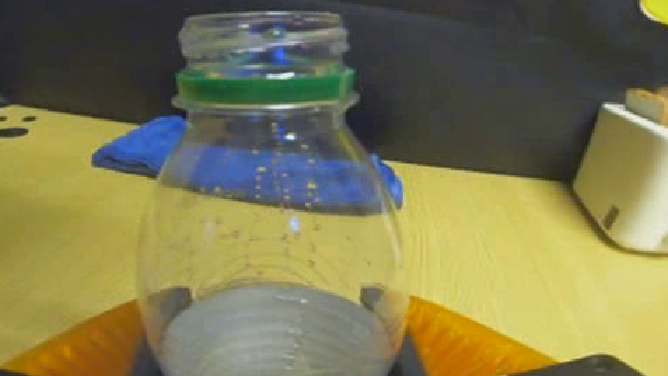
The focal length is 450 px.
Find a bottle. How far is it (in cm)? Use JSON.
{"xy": [275, 302], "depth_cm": 9.0}
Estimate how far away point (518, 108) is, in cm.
55.1
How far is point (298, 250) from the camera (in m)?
0.091
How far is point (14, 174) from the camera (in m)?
0.527
